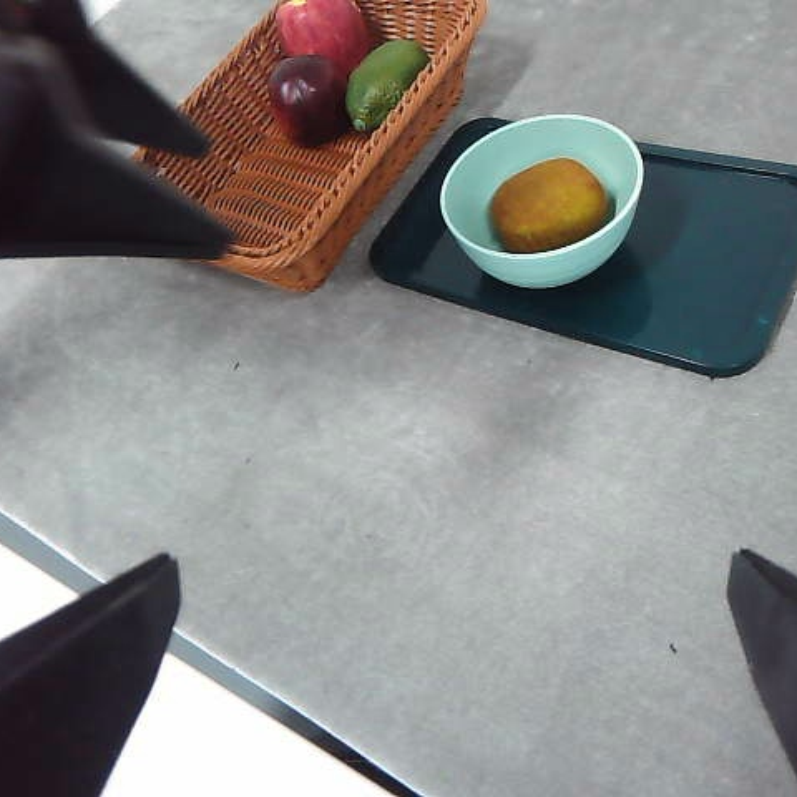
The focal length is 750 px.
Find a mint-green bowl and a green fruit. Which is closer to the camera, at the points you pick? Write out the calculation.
Mint-green bowl: at (527, 141), depth ≈ 48.2 cm
Green fruit: at (386, 73), depth ≈ 53.8 cm
Depths: 48.2 < 53.8
Answer: mint-green bowl
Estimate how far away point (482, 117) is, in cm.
58.2
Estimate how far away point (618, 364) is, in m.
0.432
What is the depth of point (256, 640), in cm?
38.9
